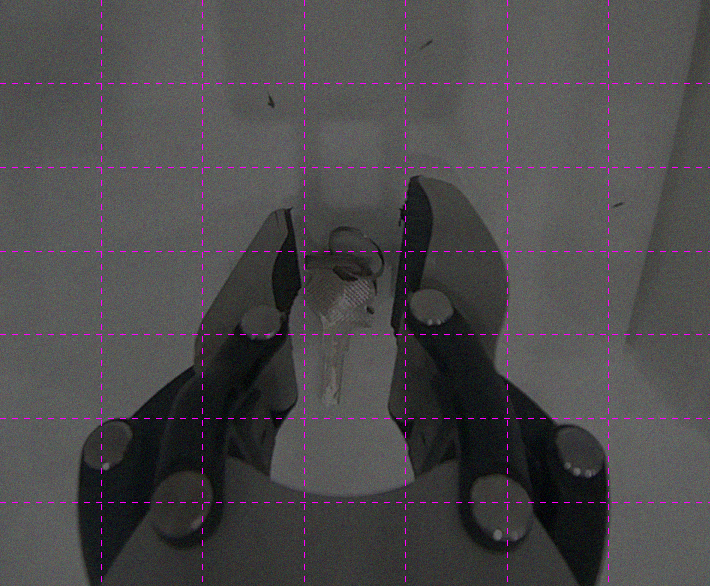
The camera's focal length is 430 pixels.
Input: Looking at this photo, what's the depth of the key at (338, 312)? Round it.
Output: 5 inches.
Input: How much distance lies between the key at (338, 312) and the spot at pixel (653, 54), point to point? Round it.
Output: 5 inches.
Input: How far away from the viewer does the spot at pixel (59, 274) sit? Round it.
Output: 6 inches.
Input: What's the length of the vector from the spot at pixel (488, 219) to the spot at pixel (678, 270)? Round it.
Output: 2 inches.
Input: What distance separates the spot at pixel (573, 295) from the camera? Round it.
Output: 6 inches.
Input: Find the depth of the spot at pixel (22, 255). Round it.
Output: 6 inches.
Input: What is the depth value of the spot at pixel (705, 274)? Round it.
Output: 4 inches.
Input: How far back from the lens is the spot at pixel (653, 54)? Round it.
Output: 4 inches.
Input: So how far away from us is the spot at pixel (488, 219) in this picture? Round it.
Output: 5 inches.
